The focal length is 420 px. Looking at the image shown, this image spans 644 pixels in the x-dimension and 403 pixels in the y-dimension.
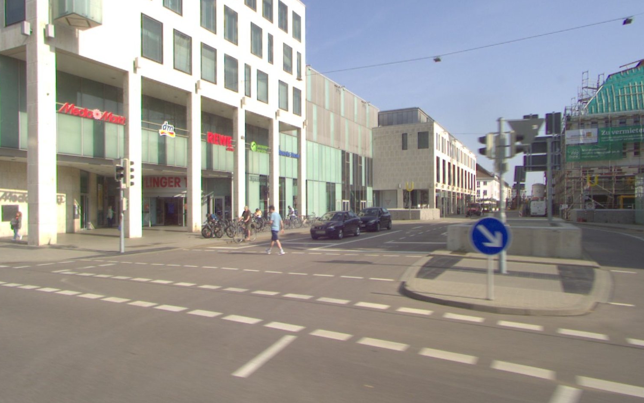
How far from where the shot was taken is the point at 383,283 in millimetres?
8899

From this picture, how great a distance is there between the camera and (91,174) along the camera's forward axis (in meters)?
30.7

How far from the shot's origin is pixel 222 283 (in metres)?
8.99

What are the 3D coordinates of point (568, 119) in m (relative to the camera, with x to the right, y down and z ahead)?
(33.25, -10.68, 60.02)

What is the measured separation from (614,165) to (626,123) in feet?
17.0

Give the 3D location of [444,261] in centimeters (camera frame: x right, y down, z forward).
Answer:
(353, 168, 1256)

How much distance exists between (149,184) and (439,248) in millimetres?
26118

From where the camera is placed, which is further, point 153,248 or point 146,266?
point 153,248

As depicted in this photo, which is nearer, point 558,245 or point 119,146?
point 558,245

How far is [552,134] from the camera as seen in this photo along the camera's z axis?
19.2m

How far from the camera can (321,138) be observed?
2097 inches

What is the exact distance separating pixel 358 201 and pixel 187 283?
6677 centimetres

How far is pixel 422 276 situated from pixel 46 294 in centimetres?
781

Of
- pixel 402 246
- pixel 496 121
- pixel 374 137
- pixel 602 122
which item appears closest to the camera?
pixel 496 121

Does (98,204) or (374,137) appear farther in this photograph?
(374,137)

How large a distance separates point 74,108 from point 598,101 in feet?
204

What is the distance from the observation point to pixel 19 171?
924 inches

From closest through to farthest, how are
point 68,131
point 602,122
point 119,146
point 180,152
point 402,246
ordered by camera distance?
point 402,246 < point 68,131 < point 119,146 < point 180,152 < point 602,122

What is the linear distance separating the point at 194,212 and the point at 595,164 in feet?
174

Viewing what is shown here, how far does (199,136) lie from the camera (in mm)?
28623

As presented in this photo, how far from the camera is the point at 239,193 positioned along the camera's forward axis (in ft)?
107

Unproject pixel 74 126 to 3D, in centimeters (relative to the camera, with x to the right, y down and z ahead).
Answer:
(-1450, -425, 2385)

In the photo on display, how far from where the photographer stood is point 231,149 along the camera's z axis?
31.9 m
